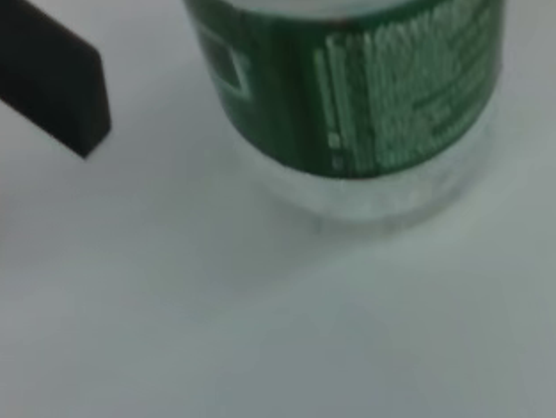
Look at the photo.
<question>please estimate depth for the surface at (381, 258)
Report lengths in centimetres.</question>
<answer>23.2</answer>
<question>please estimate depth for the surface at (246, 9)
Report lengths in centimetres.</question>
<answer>16.6</answer>
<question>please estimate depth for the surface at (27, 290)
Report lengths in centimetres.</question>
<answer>24.0</answer>
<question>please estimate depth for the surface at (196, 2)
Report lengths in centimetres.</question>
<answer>17.5</answer>
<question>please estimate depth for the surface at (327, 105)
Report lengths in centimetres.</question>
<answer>18.4</answer>
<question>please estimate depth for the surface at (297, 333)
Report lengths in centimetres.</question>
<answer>22.7</answer>
